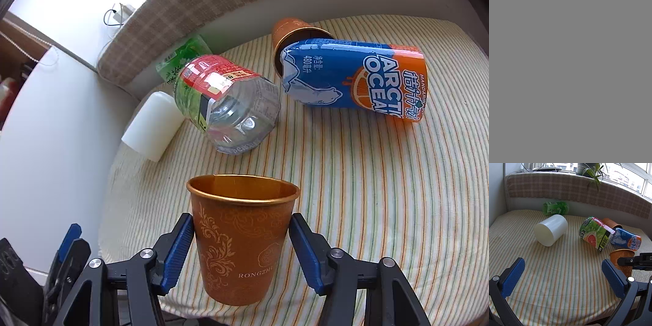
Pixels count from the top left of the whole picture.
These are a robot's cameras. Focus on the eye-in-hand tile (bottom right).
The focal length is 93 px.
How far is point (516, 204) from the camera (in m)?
0.47
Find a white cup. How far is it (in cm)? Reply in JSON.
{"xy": [551, 230], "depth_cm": 23.4}
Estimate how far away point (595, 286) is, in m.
0.18
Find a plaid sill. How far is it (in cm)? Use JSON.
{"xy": [577, 190], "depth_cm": 41.3}
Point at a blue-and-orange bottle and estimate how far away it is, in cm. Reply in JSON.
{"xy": [627, 240], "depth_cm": 26.8}
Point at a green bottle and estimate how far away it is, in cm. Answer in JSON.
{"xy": [555, 209], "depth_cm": 40.3}
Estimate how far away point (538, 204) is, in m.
0.47
